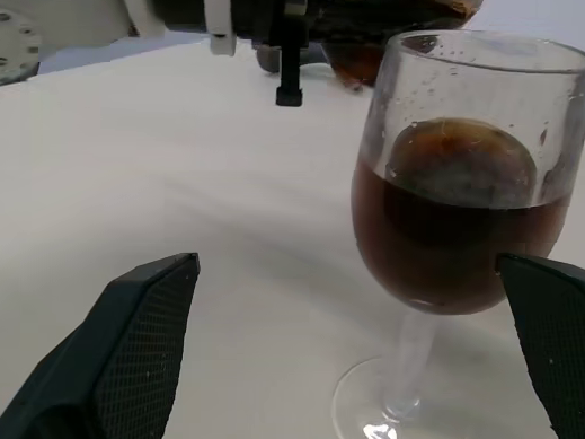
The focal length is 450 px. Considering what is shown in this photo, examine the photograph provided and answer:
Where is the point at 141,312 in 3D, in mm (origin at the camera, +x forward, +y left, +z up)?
(70, 24, -15)

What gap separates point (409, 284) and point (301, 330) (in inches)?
5.00

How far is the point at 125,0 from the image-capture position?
20.6 cm

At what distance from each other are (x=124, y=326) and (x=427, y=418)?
19.9 cm

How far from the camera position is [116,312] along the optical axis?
6.9cm

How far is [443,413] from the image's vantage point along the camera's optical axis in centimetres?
22.2

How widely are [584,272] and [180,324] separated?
77 mm

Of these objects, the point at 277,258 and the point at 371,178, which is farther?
the point at 277,258

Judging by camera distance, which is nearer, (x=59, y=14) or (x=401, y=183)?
(x=401, y=183)

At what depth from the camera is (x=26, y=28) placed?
207 millimetres

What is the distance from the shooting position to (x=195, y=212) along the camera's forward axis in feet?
1.214

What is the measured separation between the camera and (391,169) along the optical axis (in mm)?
146

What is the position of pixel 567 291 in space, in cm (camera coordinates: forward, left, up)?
(7.5, -4.8, -1.3)

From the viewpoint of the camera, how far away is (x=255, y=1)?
0.188 metres

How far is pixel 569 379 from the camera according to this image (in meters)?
0.075

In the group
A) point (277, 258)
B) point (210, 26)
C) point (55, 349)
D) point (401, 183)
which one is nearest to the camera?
point (55, 349)

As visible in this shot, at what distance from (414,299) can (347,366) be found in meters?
0.104
